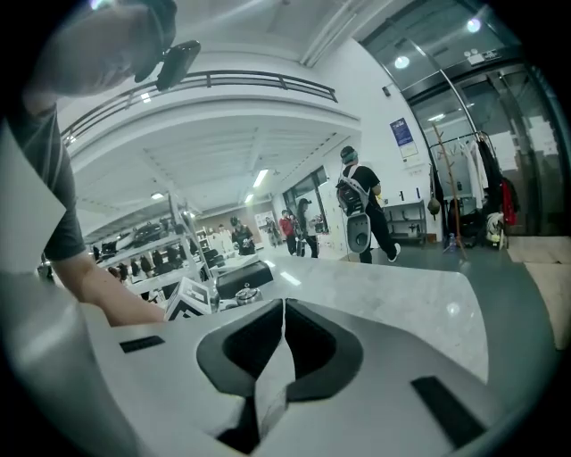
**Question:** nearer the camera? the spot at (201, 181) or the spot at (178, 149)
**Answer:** The spot at (178, 149)

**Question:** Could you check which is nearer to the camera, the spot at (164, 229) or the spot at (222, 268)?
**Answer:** The spot at (164, 229)

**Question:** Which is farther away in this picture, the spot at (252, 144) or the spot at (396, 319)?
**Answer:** The spot at (252, 144)

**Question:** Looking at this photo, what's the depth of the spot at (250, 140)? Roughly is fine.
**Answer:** 2.3 m

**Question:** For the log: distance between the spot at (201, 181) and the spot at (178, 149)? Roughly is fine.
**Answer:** 1.6 m

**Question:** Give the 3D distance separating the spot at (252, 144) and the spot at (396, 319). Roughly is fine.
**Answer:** 3.1 m

